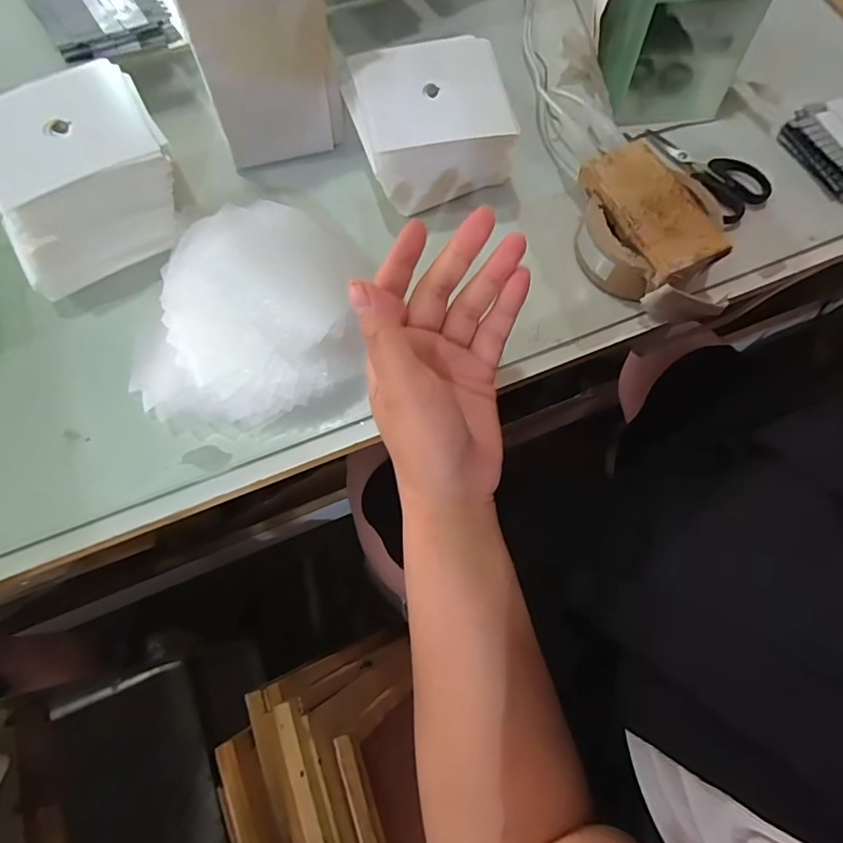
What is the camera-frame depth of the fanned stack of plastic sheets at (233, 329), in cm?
32.7
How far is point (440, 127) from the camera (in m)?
0.340
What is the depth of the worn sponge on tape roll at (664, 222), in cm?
34.7
